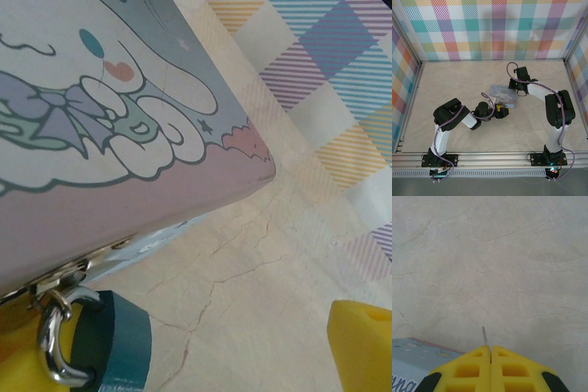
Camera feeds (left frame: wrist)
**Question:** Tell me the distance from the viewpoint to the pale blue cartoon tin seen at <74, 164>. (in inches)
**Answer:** 2.8 in

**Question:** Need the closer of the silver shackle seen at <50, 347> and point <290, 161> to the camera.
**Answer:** the silver shackle seen at <50, 347>

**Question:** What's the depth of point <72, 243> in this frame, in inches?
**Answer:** 2.4 in

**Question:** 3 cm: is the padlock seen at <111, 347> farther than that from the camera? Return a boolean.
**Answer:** true

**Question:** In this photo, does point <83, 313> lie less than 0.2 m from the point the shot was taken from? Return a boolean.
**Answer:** true

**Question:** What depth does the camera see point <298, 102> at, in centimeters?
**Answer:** 56.6 cm

